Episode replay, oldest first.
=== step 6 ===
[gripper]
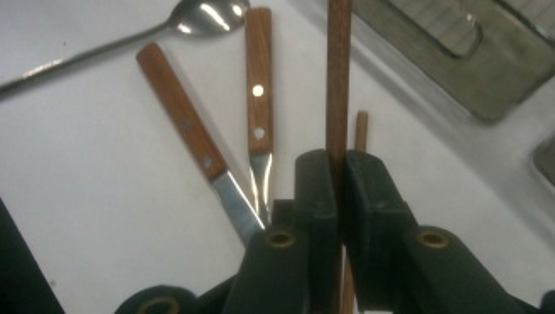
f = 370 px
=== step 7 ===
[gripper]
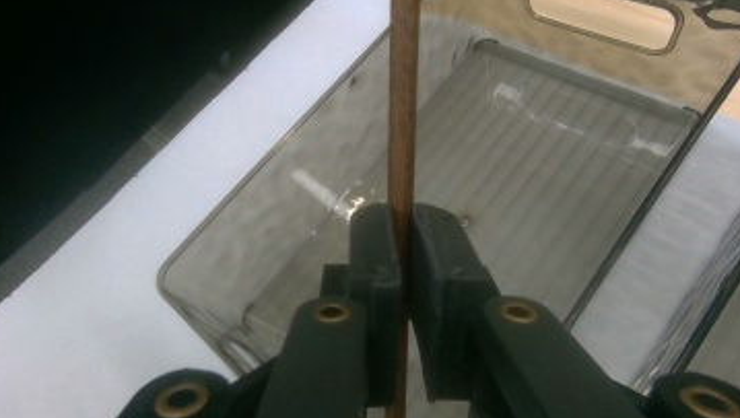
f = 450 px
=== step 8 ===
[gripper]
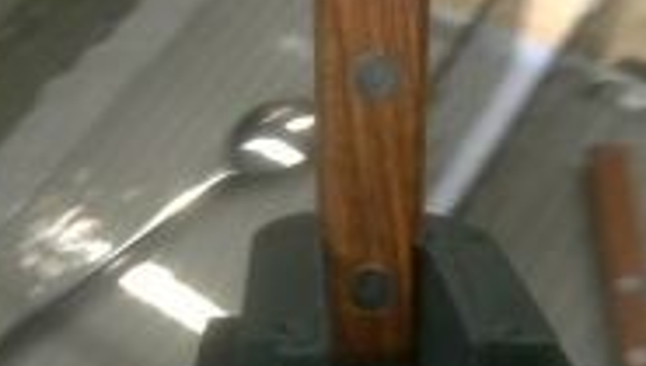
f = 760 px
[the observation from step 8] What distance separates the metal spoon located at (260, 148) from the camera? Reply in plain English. The metal spoon located at (260, 148) sits about 0.329 m away.
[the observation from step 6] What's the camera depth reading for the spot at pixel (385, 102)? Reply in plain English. I'd say 0.211 m.
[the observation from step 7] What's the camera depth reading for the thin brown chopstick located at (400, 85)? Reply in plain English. It's 0.085 m away.
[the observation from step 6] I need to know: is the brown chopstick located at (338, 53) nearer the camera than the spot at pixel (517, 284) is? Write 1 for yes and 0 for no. 1
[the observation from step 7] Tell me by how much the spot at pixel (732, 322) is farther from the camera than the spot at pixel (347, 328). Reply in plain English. By about 0.140 m.
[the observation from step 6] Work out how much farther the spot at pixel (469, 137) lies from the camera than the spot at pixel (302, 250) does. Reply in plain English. Roughly 0.133 m.
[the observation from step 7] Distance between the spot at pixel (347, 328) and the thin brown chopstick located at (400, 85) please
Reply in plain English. The distance is about 0.046 m.
